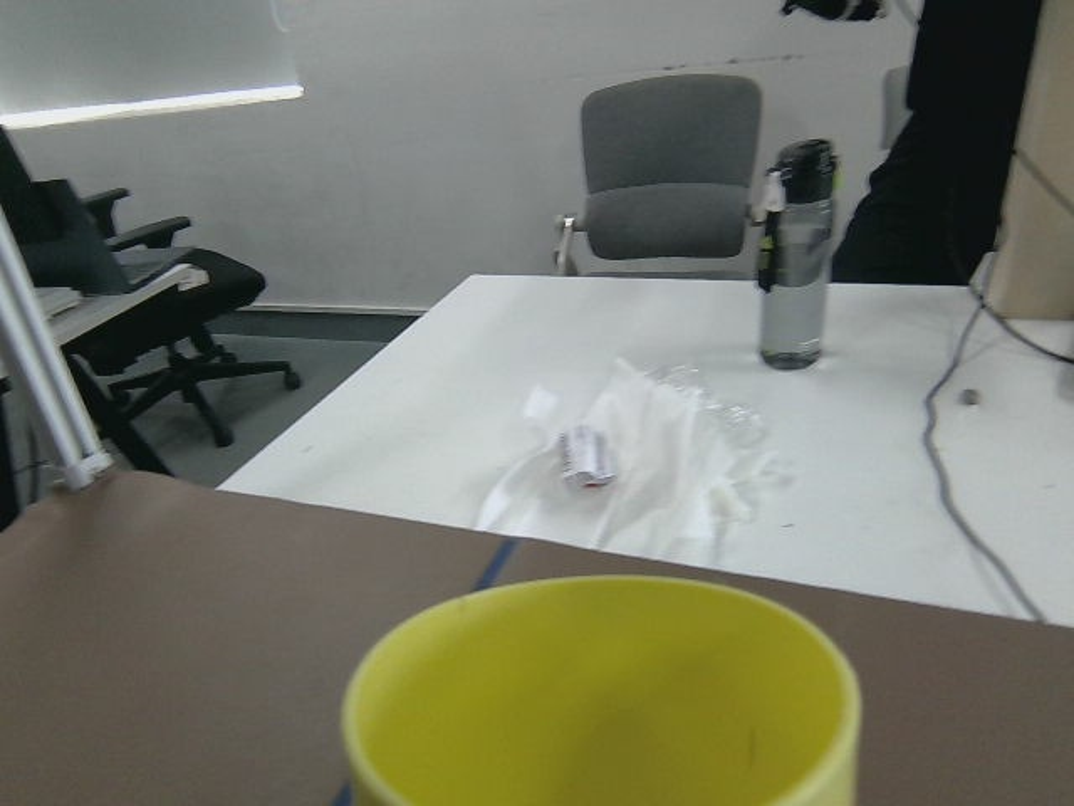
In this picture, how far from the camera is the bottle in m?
0.803 meters
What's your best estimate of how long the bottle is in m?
0.239 meters
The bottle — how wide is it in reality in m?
0.068 meters
